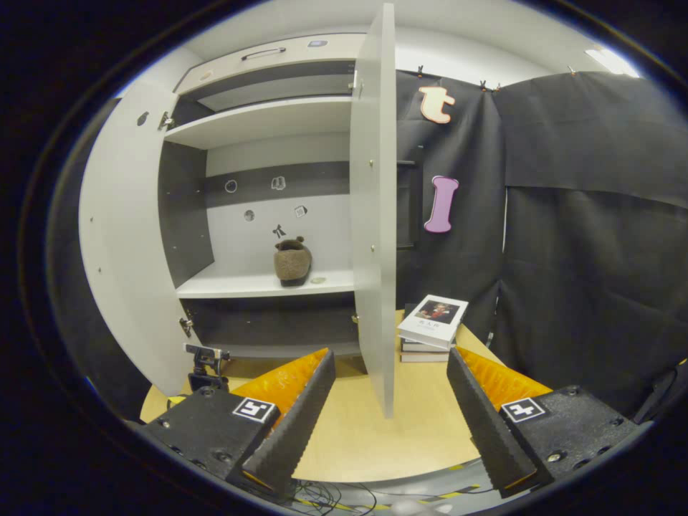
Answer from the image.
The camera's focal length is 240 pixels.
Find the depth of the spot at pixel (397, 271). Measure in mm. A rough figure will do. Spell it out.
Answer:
one thousand thirty-one millimetres
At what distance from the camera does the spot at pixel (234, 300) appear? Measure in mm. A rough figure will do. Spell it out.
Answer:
seven hundred sixty-four millimetres
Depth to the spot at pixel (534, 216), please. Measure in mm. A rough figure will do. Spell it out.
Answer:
seven hundred seventeen millimetres
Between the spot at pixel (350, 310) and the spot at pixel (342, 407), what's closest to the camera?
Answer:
the spot at pixel (342, 407)
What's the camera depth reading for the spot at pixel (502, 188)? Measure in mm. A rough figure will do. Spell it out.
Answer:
eight hundred eighty-one millimetres
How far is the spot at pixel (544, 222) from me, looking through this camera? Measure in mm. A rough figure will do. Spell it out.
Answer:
six hundred sixty-eight millimetres
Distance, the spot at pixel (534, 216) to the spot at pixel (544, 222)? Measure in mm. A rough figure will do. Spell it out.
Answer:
sixty-three millimetres
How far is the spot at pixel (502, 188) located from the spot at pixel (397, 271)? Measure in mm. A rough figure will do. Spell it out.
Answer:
seven hundred twenty-four millimetres
